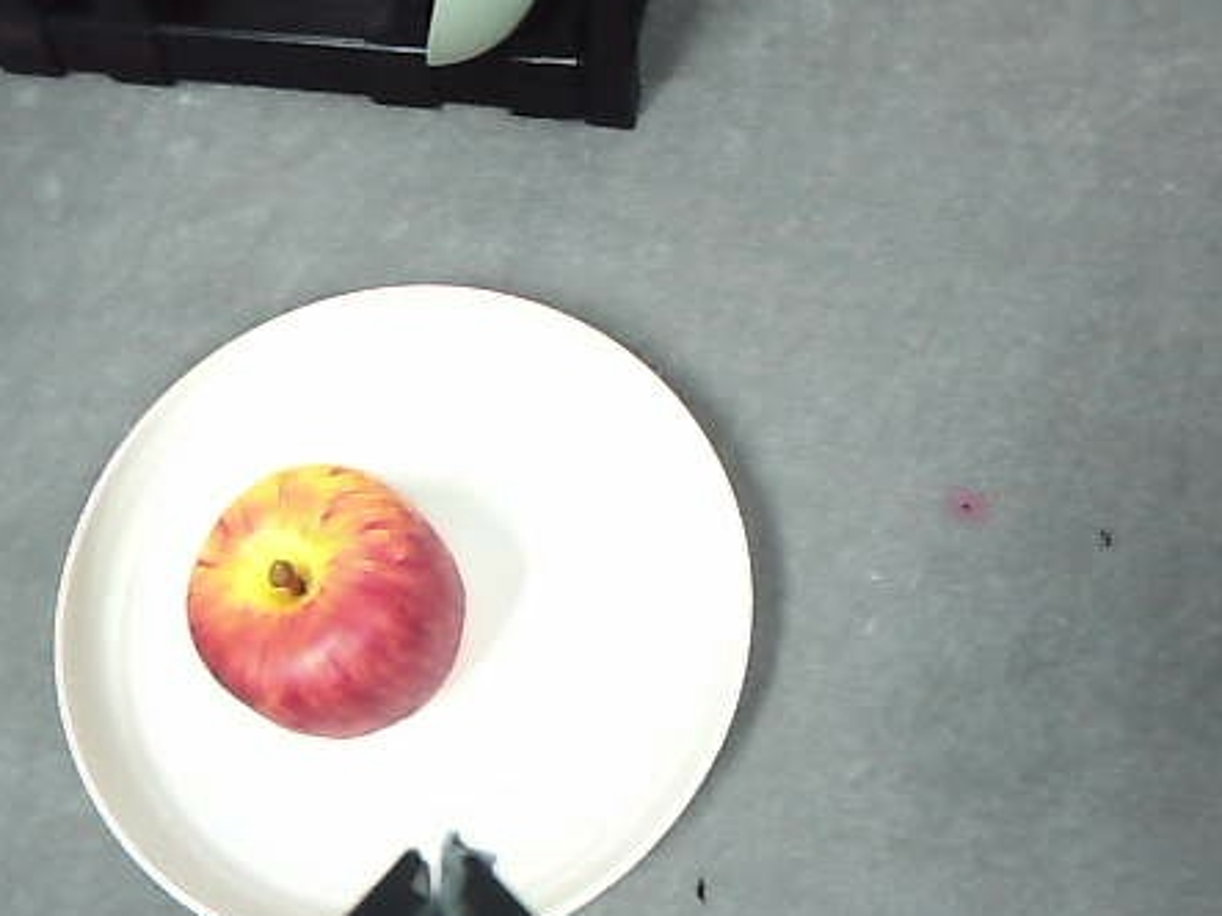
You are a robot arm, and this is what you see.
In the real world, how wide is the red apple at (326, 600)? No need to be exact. Approximately 7 cm.
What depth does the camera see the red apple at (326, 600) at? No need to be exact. Estimated at 31 cm.
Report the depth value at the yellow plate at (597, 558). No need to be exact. About 37 cm from the camera.
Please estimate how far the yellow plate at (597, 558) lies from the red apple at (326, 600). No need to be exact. Straight line: 10 cm.
